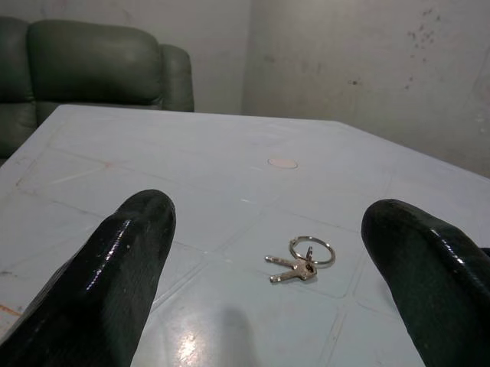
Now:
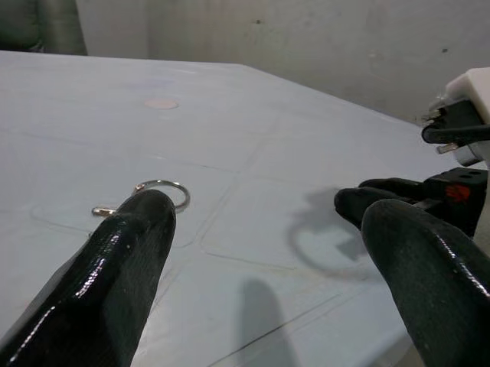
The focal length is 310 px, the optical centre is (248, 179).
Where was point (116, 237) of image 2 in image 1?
on the gripper
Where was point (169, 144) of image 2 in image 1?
[302, 202]
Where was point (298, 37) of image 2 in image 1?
[396, 100]
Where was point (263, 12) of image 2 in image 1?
[361, 75]
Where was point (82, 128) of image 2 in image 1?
[228, 182]
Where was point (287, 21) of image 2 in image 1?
[386, 84]
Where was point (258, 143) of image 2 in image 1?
hidden
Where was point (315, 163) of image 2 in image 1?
hidden
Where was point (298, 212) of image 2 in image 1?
hidden
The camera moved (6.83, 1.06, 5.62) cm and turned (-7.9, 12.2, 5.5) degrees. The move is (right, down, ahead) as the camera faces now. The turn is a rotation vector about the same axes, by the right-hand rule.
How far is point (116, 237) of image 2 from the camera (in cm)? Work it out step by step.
In image 1: it moves with the camera, so can't triangulate
Estimated depth ≈ 6.8 cm
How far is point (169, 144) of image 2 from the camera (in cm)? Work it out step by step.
In image 1: (302, 202)
Lens distortion: small
Corrected for the turn = (302, 202) rotated by (7.9, -12.2, -5.5) degrees = (235, 157)
Disparity in x = 235 − 169 = 66 px
Pixels from centre = 235 − 248 = -13 px
Depth = (focal length × move right − pixels from centre × move ahead) / disparity = (310 × 6.83 − (-13) × 5.62) / 66 = (2117.3 − (-73.06)) / 66 = 2190.36 / 66 = 33.2 cm
